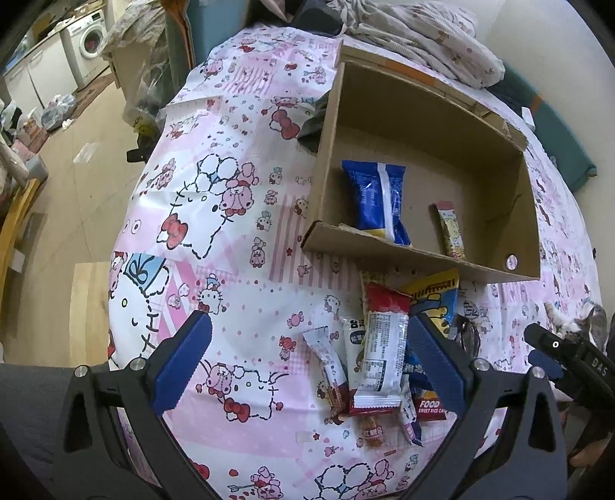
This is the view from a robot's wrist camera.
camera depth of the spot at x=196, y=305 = 19.7 cm
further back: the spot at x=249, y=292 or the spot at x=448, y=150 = the spot at x=448, y=150
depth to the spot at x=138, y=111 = 42.9 cm
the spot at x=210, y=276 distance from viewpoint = 20.8 cm
